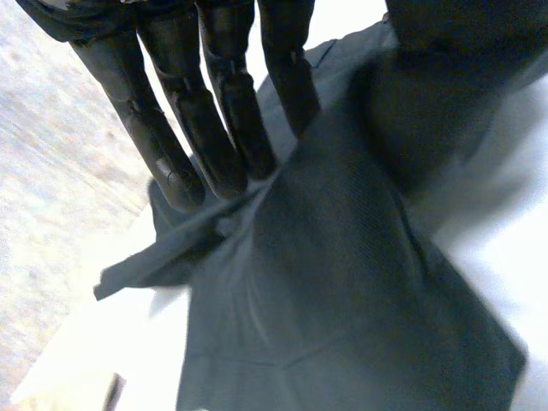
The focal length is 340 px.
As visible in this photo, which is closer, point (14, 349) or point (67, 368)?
point (67, 368)

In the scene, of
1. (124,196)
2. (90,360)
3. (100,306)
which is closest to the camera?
(90,360)

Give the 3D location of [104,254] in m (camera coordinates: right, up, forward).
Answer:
(-0.356, -0.097, 0.697)

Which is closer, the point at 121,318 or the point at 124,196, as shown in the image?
the point at 121,318

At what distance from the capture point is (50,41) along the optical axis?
647 millimetres

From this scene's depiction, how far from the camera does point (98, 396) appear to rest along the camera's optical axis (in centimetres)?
30.9

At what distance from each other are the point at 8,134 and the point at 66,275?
28.1 centimetres

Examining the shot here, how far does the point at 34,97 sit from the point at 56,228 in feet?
0.825

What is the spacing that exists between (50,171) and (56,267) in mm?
186

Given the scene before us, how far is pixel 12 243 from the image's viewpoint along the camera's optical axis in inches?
23.93

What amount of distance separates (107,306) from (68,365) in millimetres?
99

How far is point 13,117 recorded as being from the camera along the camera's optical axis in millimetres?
612

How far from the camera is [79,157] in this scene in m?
0.673

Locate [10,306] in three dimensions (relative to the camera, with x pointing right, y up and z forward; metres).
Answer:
(-0.480, -0.178, 0.605)

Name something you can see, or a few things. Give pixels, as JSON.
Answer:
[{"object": "dark cloth", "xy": [342, 283]}]

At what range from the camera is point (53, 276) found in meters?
0.644

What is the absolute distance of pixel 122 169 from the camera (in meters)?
0.720

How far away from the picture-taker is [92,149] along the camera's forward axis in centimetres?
68.7
